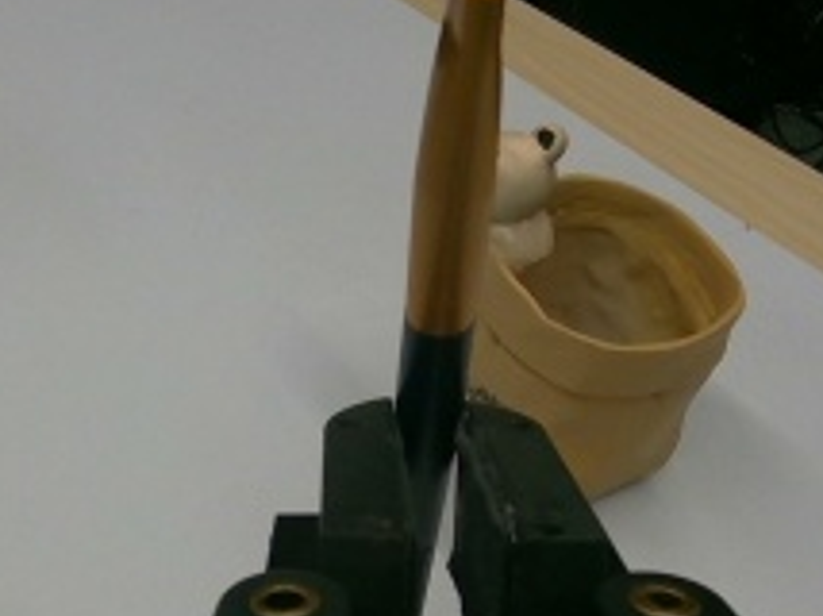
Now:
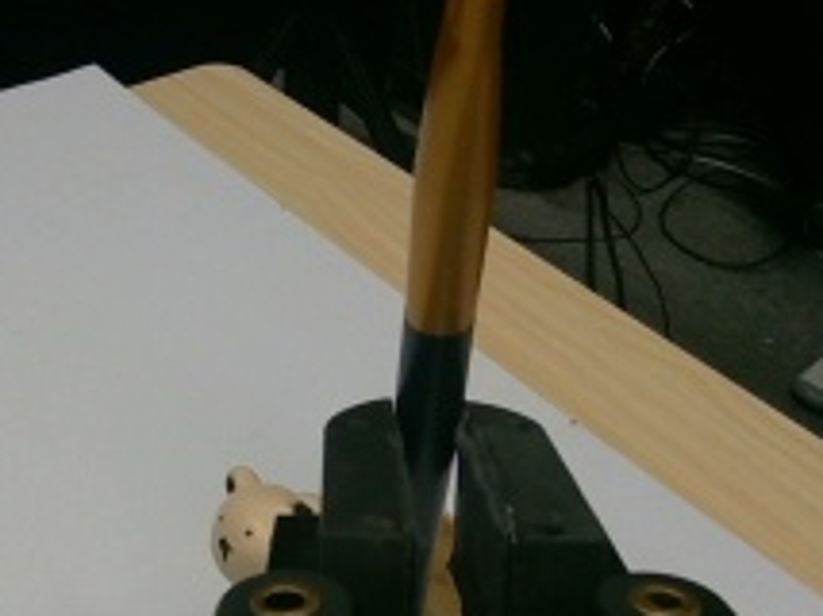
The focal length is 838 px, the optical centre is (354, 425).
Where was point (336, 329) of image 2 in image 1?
hidden
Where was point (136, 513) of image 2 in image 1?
[342, 257]
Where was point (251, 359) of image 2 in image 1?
hidden
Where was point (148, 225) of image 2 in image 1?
[347, 51]
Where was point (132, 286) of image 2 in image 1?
[334, 95]
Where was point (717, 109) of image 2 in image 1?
out of view
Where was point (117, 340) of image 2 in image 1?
[322, 133]
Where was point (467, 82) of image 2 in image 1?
on the gripper
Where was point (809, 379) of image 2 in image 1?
out of view
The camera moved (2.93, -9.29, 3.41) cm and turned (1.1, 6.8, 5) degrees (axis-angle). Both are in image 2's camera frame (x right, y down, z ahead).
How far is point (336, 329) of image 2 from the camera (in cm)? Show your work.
In image 1: hidden, so can't triangulate
Depth by eye ≈ 38.6 cm
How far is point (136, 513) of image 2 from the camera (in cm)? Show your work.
In image 1: (342, 257)
Lens distortion: small
Without the rotation = (342, 257) rotated by (-1.1, -6.8, -5) degrees = (228, 278)
Disparity in y = 278 − 513 = -235 px
Pixels from centre = 278 − 425 = -147 px
Depth = (focal length × move down − pixels from centre × move ahead) ÷ disparity = (838 × (-9.29) − (-147) × 3.41) ÷ (-235) = (-7785.02 − (-501.27)) ÷ (-235) = -7283.75 ÷ (-235) = 31.0 cm
